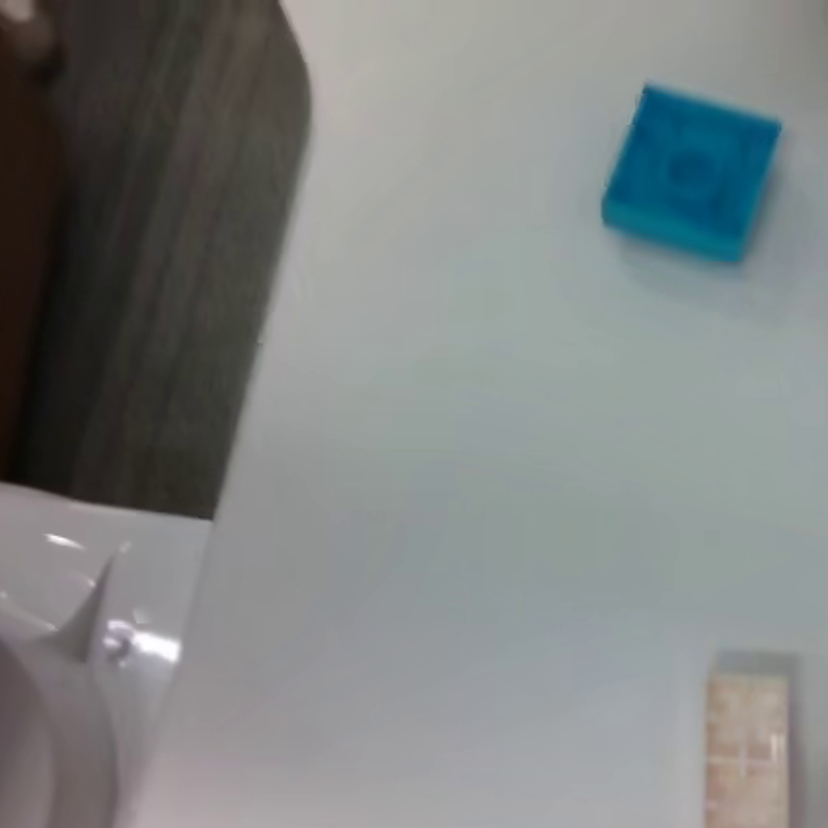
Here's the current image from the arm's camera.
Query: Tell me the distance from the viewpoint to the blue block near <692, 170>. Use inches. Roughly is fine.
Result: 11
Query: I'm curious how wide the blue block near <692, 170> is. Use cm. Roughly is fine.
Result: 3
